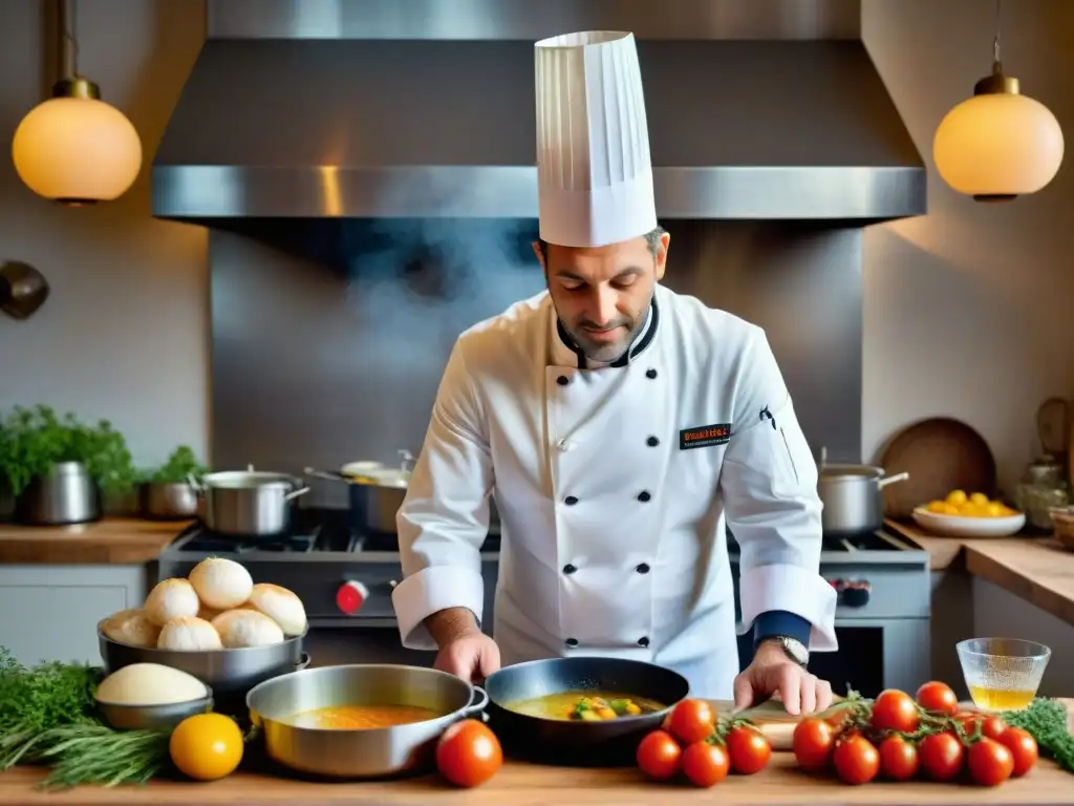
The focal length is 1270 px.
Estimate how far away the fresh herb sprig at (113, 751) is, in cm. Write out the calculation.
Opposite edges: (39, 755), (169, 753)
Physical size ≈ 16.0 cm
Apparent size = sqrt((169 - 39)^2 + (755 - 753)^2) = 130 px
Distance = focal length * physical size / apparent size = 1270 * 16.0 / 130 = 156.3 cm
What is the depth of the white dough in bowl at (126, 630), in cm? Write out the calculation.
Opposite edges: (100, 623), (158, 637)
Physical size ≈ 8.3 cm
Apparent size = sqrt((158 - 100)^2 + (637 - 623)^2) = 60 px
Distance = focal length * physical size / apparent size = 1270 * 8.3 / 60 = 175.7 cm
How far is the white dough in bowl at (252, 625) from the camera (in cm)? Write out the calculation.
Opposite edges: (215, 629), (278, 625)
Physical size ≈ 8.7 cm
Apparent size = sqrt((278 - 215)^2 + (629 - 625)^2) = 63 px
Distance = focal length * physical size / apparent size = 1270 * 8.7 / 63 = 175.4 cm
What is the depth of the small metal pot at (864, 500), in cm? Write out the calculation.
Opposite edges: (818, 478), (908, 478)
Physical size ≈ 23.7 cm
Apparent size = 908 - 818 = 90 px
Distance = focal length * physical size / apparent size = 1270 * 23.7 / 90 = 334.4 cm
